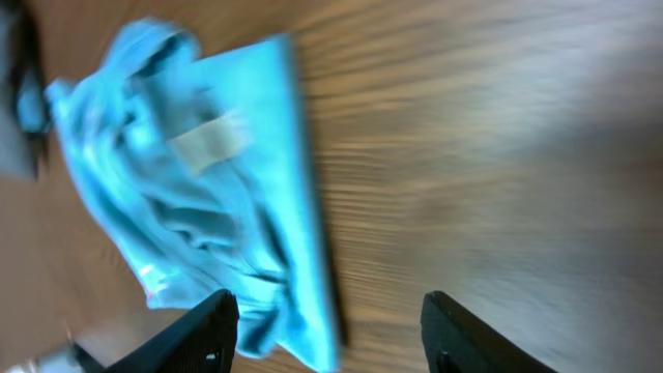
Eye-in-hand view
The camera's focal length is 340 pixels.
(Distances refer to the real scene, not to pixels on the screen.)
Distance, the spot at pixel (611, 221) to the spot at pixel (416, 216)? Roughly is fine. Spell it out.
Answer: three inches
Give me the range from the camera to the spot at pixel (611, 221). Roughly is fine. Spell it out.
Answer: five inches
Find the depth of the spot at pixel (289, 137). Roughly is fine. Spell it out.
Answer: seven inches
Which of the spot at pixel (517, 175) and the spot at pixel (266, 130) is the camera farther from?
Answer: the spot at pixel (266, 130)
